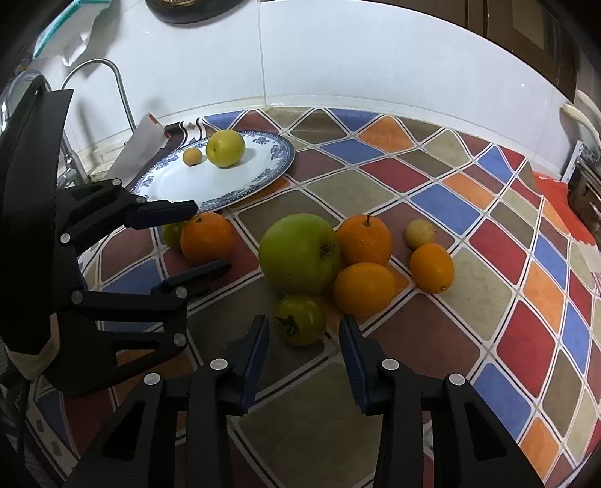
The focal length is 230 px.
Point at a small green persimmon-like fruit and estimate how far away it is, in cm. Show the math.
Position in the image: (299, 319)
Opposite edges: (275, 320), (326, 320)
Apparent span = 326 - 275 = 51 px
Physical span: about 2.8 cm
Depth = focal length * physical span / apparent span = 230 * 2.8 / 51 = 12.6 cm
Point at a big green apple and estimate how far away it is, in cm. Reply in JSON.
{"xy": [299, 253], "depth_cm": 12.2}
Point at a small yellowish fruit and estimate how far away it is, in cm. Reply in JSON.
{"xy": [420, 234], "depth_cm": 15.9}
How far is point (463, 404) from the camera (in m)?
0.051
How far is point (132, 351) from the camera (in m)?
0.123
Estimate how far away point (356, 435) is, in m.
0.094
